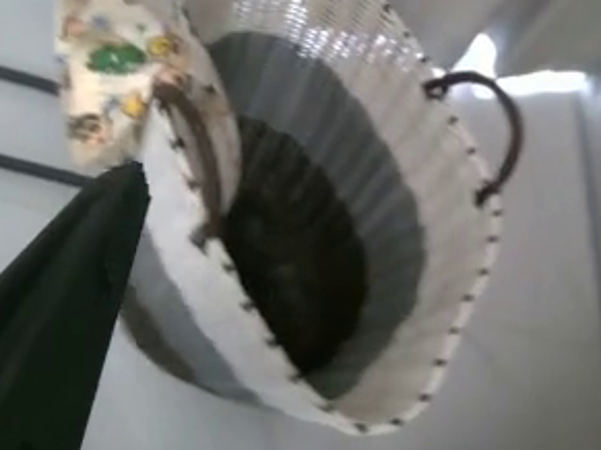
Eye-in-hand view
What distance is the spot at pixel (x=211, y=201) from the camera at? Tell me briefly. 542mm or so.
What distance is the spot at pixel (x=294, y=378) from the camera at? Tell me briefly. 524mm or so.
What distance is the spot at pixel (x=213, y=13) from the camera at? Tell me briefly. 720mm or so.
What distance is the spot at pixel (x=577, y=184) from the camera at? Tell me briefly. 1298mm or so.
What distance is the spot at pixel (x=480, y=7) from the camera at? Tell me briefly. 1139mm or so.
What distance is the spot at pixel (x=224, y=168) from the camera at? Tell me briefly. 661mm or so.
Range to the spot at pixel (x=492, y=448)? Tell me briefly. I'd estimate 1035mm.
